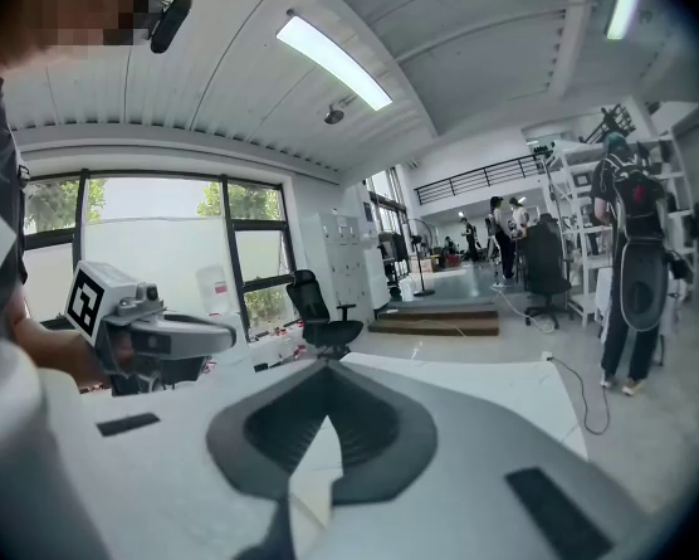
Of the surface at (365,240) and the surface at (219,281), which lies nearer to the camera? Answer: the surface at (219,281)
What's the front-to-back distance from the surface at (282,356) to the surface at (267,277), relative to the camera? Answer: 47 centimeters
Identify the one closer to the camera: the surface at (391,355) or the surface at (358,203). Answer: the surface at (391,355)
